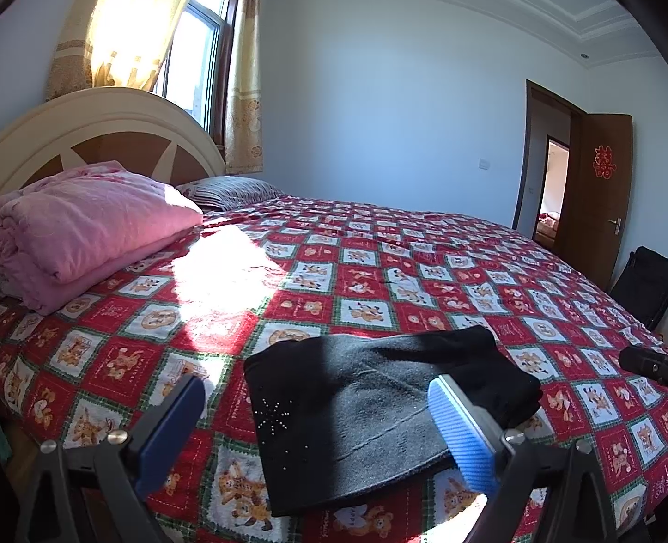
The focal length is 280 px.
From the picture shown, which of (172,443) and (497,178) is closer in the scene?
(172,443)

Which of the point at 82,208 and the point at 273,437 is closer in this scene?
the point at 273,437

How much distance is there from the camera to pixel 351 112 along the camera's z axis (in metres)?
2.152

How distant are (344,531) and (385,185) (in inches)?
96.54

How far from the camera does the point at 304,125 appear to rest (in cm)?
220.5

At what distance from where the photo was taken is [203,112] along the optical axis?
5.134ft

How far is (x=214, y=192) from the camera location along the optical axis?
1.097 meters

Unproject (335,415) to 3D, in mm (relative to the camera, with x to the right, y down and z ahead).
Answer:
(2, 119, 214)

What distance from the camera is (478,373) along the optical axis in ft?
0.873

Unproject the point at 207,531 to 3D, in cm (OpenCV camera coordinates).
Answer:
(-9.6, 20.1, 13.3)

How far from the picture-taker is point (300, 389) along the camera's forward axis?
230 millimetres

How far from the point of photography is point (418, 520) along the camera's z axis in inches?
6.13

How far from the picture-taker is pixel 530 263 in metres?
0.896

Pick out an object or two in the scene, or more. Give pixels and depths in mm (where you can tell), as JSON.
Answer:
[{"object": "open door", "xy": [605, 163]}, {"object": "bed", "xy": [415, 269], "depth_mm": 655}]

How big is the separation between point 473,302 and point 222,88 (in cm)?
197.7

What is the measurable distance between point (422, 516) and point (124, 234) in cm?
64.1

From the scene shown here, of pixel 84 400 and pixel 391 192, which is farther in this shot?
pixel 391 192

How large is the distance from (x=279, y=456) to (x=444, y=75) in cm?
280.4
